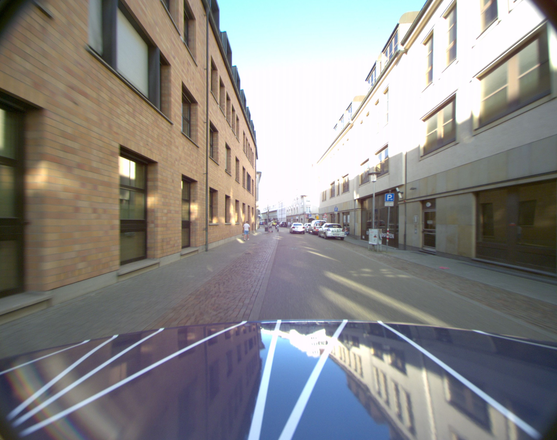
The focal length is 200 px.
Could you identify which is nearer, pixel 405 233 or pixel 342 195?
pixel 405 233

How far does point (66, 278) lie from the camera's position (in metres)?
3.72

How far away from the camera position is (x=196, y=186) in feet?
30.7

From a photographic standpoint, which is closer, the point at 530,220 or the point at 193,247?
the point at 530,220

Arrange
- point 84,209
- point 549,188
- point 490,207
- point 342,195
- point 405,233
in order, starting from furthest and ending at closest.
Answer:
1. point 342,195
2. point 405,233
3. point 490,207
4. point 549,188
5. point 84,209

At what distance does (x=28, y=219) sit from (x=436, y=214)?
13.1 metres

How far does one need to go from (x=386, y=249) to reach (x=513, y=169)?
8606 mm

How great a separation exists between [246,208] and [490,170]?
18.5m

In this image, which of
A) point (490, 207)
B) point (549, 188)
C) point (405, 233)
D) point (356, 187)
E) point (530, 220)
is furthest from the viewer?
point (356, 187)

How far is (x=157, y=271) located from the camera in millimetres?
6381

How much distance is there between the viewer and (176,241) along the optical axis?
7563mm

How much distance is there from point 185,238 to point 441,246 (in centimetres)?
1194

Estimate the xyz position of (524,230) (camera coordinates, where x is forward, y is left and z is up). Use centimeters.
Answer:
(620, -776, -26)

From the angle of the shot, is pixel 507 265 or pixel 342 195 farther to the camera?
pixel 342 195

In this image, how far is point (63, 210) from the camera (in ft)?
12.0

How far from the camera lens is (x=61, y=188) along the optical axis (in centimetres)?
364

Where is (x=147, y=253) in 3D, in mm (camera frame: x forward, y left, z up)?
(6307, 4247, -1001)

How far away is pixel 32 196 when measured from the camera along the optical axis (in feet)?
10.8

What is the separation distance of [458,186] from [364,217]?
38.1 ft

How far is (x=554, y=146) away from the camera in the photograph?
516 centimetres

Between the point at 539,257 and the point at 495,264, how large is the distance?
133cm

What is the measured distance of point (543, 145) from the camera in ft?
17.5

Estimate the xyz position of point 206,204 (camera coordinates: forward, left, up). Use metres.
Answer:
(9.94, 3.71, 0.91)
